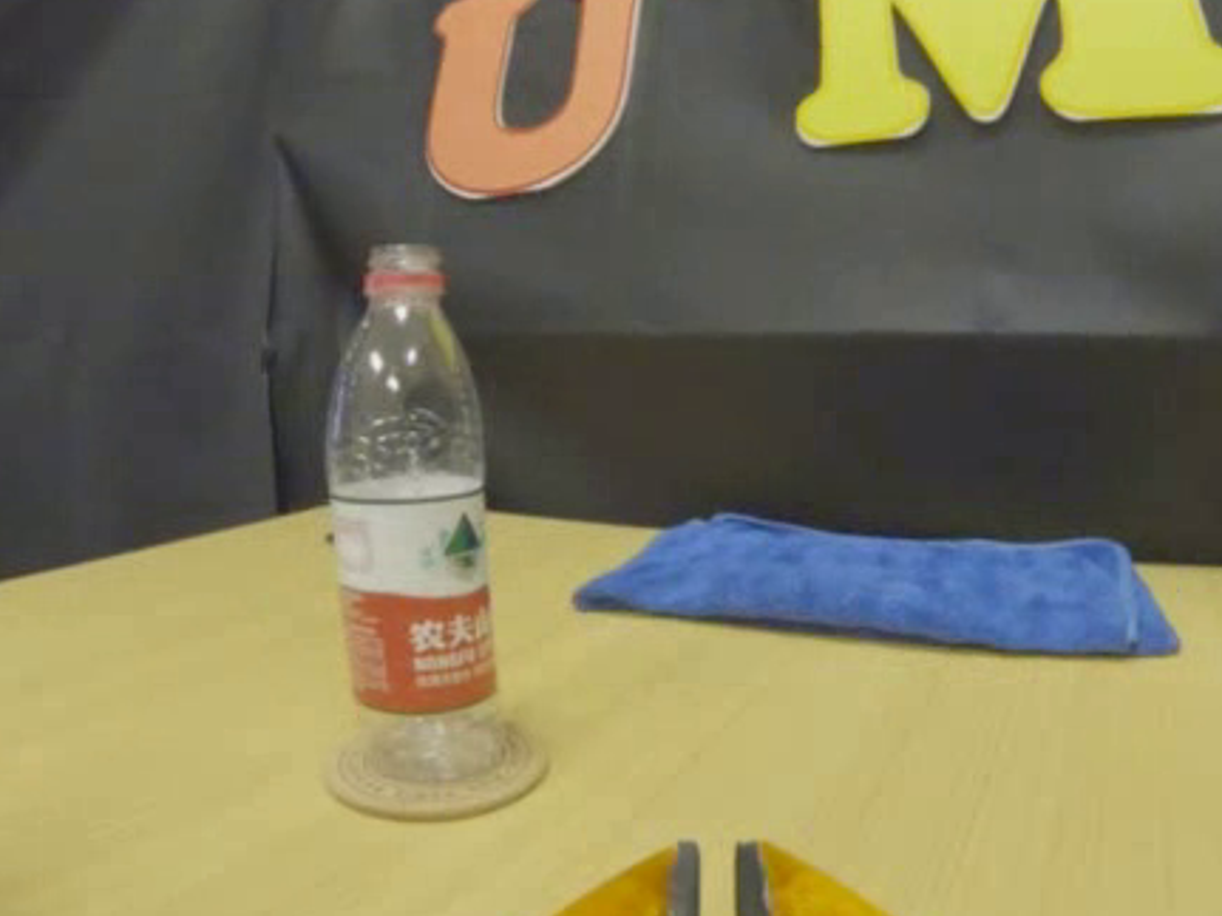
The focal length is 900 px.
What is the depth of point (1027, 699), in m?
0.404
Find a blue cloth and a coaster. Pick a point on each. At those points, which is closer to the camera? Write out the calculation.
Blue cloth: at (968, 594), depth ≈ 52.0 cm
Coaster: at (401, 798), depth ≈ 30.2 cm
Comparison: 30.2 < 52.0
Answer: coaster
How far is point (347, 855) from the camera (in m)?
0.263
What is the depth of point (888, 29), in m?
0.646
